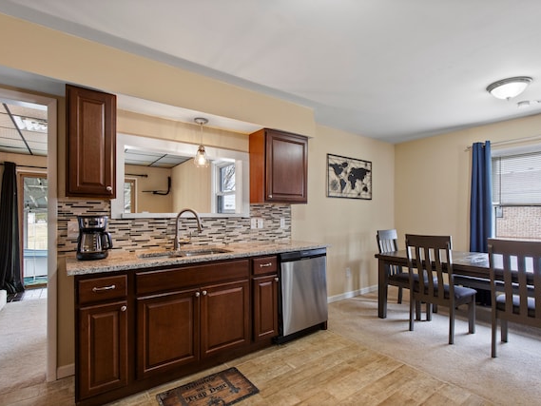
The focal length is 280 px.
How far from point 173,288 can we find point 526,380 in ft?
8.80

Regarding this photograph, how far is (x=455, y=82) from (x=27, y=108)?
161 inches

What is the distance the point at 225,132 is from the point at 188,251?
4.31 ft

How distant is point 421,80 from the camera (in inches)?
103

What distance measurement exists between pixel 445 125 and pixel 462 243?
5.52ft

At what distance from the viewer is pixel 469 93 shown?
289 centimetres

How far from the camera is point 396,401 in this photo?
6.15 feet

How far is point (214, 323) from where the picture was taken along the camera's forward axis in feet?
7.39

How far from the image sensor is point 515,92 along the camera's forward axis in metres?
2.63

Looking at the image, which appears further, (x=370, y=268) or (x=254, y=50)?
(x=370, y=268)

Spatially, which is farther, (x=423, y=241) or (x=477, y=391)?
(x=423, y=241)

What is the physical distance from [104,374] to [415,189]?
463 cm

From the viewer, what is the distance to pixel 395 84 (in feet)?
8.80

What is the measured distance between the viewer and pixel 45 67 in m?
1.82

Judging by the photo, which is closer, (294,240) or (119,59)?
(119,59)

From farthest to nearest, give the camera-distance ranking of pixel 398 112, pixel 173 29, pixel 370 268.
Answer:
pixel 370 268 > pixel 398 112 > pixel 173 29

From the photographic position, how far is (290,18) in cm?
173

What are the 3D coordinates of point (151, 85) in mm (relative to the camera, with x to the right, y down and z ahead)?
(-948, -939, 2228)

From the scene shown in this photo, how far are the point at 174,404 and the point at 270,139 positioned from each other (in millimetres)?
2387

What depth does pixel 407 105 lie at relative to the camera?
3206mm

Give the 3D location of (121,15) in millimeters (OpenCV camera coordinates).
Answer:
(-904, -1133, 1688)

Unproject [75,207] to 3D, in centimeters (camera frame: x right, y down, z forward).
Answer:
(-155, 4, 221)

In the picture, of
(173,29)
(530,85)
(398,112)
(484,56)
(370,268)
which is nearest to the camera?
(173,29)
